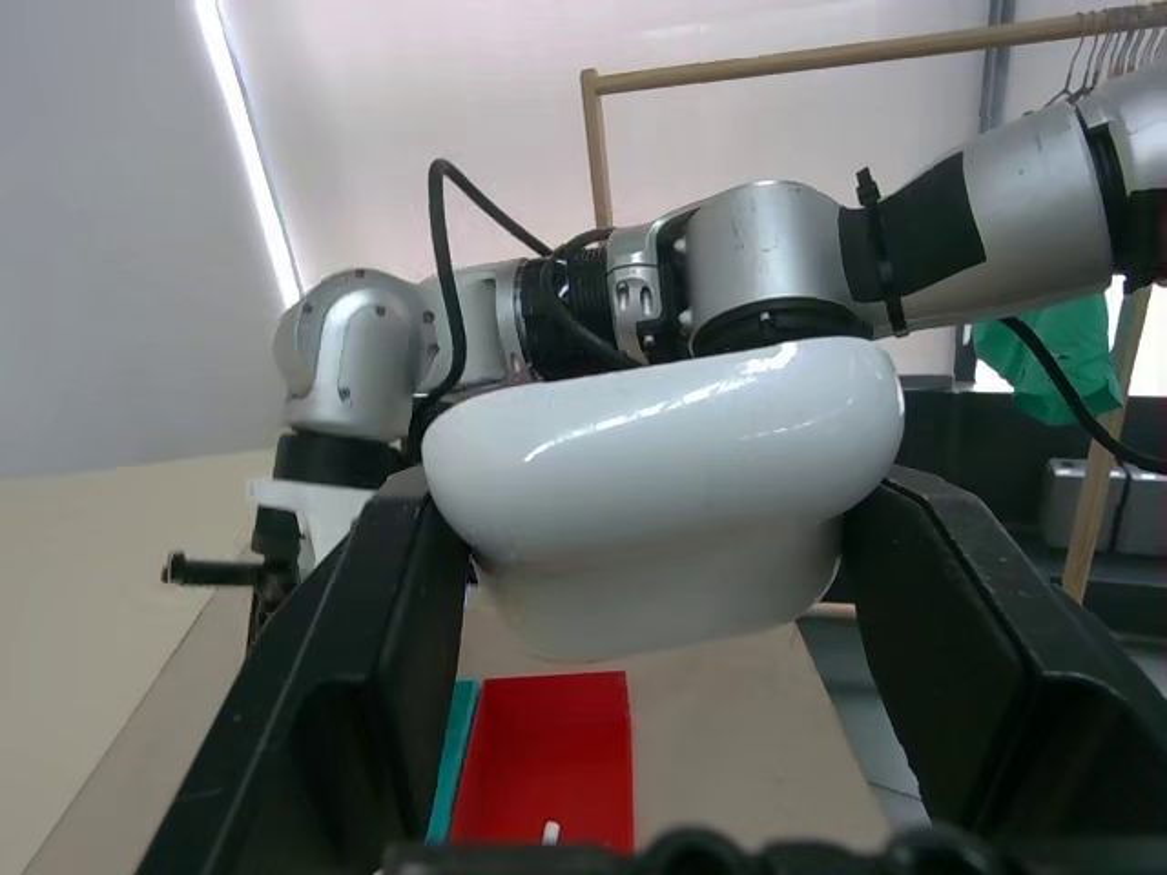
- Is the breadth of the case seen at (675,483) smaller than 1 in? Return a boolean.
- False
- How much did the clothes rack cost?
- Can't tell from the photo.
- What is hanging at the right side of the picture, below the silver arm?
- It is a piece of green fabric, possibly a garment.
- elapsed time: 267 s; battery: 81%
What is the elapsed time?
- 267 s
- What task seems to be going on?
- A robot gripper seems to be holding a glossy white object above a table, perhaps to move it.
